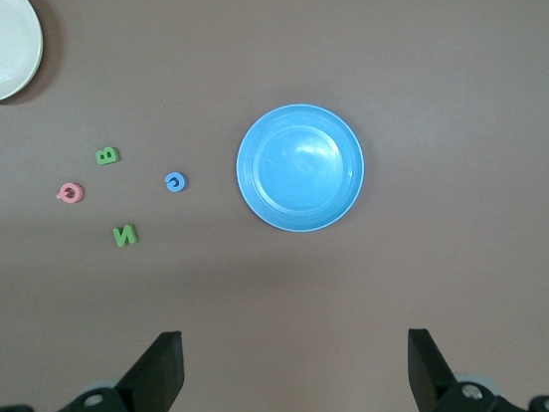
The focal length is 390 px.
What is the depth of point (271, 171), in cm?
61.8
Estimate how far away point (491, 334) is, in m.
0.64
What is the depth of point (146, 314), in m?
0.64
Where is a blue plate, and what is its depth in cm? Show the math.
Location: (299, 160)
Opposite edges: (300, 104), (300, 231)
Span in pixels = 231 - 104 = 127 px
Actual span ≈ 19.7 cm
Depth = focal length × actual span / span in pixels = 390 × 19.7 / 127 = 60.5 cm
